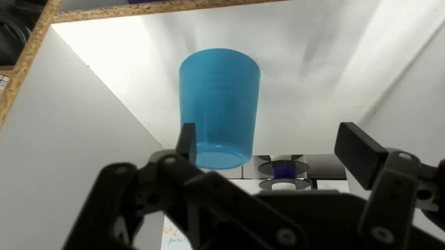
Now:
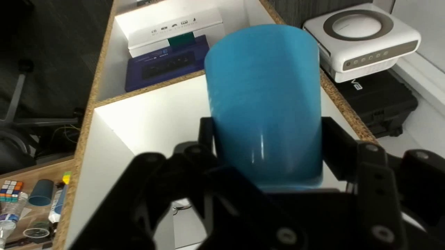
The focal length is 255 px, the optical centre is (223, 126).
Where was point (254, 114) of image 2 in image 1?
moved
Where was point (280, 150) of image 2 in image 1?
moved
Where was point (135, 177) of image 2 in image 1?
on the gripper
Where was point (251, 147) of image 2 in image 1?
moved
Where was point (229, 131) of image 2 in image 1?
moved
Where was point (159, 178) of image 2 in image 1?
on the gripper
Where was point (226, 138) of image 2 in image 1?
moved
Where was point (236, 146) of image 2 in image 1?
moved
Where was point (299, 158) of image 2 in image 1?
moved
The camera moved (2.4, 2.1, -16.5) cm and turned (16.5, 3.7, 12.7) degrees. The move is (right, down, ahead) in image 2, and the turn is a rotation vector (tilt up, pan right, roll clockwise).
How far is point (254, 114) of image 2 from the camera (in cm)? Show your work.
Match in image 1: it moved, so can't triangulate
Depth ≈ 13.1 cm
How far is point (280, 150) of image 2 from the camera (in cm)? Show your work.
Match in image 1: it moved, so can't triangulate
Depth ≈ 12.8 cm
